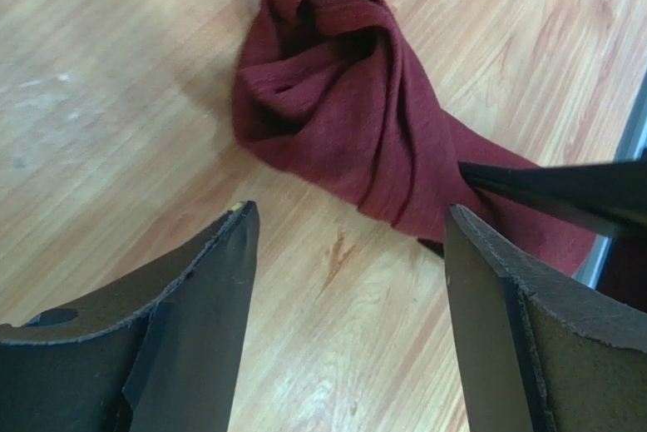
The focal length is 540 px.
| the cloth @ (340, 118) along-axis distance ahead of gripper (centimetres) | 4 |
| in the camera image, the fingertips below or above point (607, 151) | below |
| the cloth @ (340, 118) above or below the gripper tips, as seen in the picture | above |
